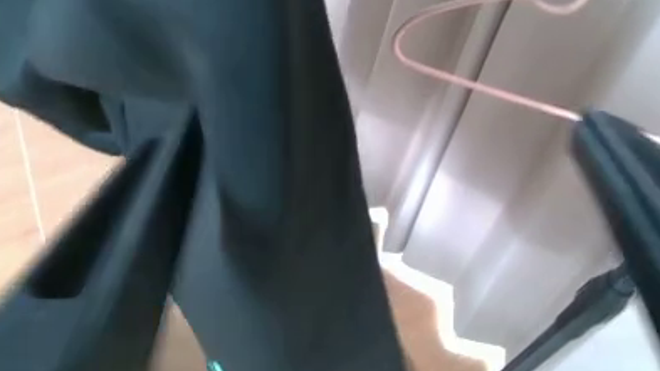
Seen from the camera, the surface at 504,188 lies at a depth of 40 in.
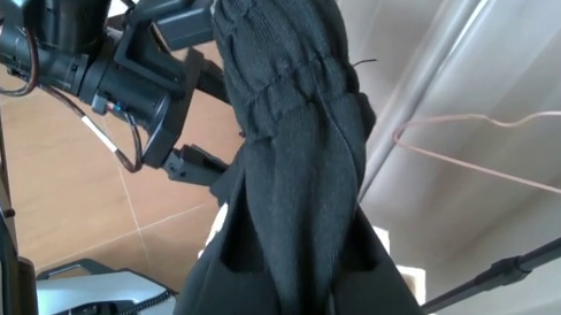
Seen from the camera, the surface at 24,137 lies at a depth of 57 in.
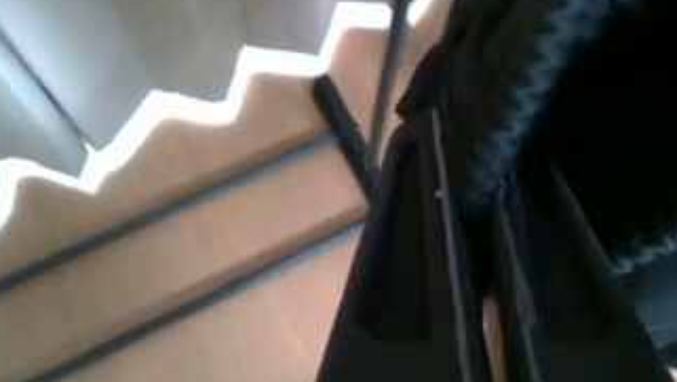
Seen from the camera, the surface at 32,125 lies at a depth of 42 in.
